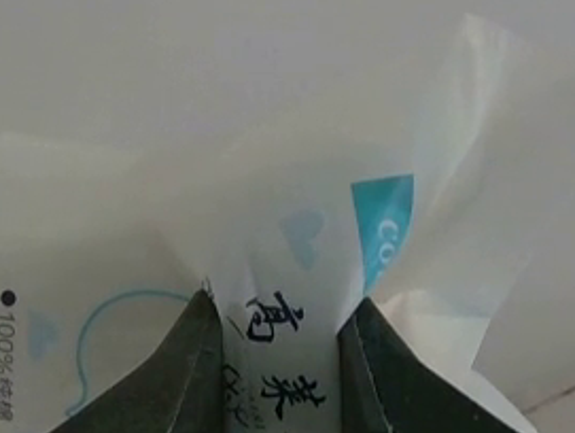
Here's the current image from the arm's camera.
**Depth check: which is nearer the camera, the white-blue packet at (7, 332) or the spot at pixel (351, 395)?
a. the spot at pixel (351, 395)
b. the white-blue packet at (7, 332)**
a

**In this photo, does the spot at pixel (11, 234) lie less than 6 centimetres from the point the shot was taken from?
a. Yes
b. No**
b

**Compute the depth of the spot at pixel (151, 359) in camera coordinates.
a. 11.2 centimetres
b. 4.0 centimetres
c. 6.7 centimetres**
a

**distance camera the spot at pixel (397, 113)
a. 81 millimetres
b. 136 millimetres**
b

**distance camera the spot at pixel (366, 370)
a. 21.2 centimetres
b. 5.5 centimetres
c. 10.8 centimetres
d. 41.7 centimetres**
c

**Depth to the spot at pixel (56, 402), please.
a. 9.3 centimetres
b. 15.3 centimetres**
b

